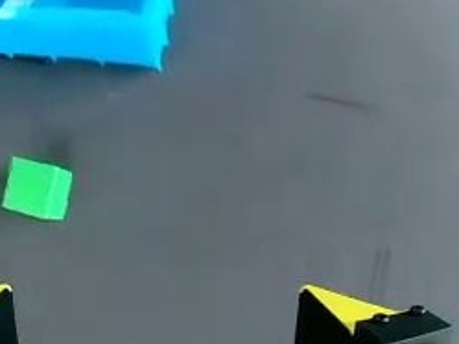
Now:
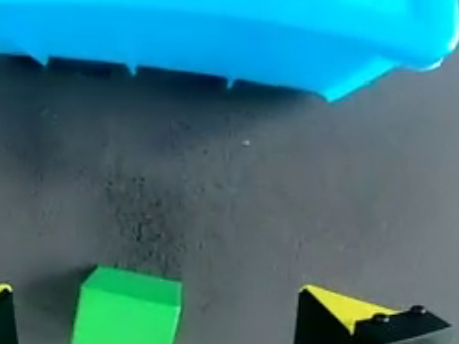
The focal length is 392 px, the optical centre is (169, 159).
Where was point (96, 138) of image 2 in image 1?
[36, 96]
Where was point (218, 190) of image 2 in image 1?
[94, 119]
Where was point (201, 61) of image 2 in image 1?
[81, 50]
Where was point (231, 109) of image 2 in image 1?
[104, 77]
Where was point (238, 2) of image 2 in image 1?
[64, 19]
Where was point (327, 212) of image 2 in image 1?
[156, 132]
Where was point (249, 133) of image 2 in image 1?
[113, 89]
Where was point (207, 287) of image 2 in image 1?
[86, 173]
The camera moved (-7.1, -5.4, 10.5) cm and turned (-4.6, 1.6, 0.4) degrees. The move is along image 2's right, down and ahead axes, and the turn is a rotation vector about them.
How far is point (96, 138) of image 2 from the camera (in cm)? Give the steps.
In image 1: (36, 96)
Lens distortion: too large to triangulate
Estimated depth ≈ 13.8 cm
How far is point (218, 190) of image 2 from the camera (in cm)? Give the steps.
In image 1: (94, 119)
Lens distortion: small
Corrected for the turn = (94, 119) rotated by (4.6, -1.6, -0.4) degrees = (81, 87)
Shift in x = 81 − 218 = -137 px
Pixels from centre = 81 − 169 = -88 px
Depth = (focal length × move right − pixels from centre × move ahead) / shift = (392 × (-7.1) − (-88) × 10.5) / (-137) = (-2783.2 − (-924)) / (-137) = -1859.2 / (-137) = 13.6 cm
